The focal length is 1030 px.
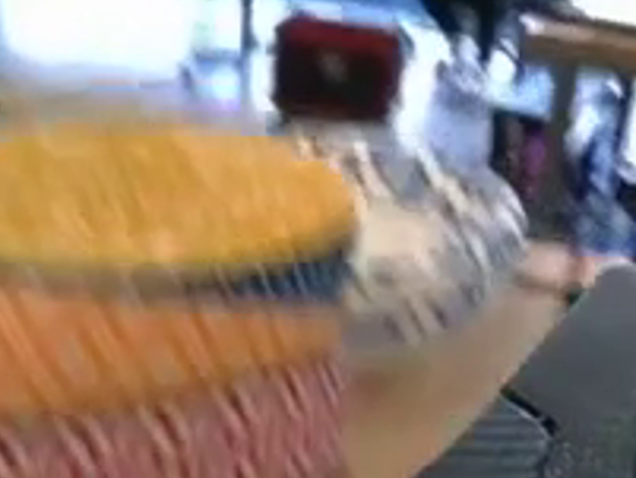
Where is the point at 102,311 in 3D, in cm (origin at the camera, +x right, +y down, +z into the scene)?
(-4.1, 1.4, 22.4)

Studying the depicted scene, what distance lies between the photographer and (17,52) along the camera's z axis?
3937 millimetres

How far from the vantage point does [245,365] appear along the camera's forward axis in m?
0.24

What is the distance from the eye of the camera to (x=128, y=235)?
0.25 meters

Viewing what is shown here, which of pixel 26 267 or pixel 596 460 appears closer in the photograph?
pixel 596 460

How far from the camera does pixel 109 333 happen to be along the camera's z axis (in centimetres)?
22.4

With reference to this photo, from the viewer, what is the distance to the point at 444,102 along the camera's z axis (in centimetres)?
355.8

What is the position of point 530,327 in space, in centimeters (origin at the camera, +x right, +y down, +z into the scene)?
(10.3, 4.4, 49.7)

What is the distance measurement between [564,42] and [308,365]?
81.81 inches

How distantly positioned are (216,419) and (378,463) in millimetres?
167

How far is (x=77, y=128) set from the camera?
317 mm

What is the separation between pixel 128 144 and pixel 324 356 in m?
0.09

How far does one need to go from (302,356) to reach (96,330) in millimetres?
49

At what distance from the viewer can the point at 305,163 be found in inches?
12.17

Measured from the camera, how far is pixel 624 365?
78 millimetres

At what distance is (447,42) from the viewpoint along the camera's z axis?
362.7cm

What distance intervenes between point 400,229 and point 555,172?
1.84m

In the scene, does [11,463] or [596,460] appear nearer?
[596,460]

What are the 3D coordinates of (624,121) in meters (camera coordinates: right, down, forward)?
(1.028, -0.389, 3.328)

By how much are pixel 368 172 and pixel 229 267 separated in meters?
0.30
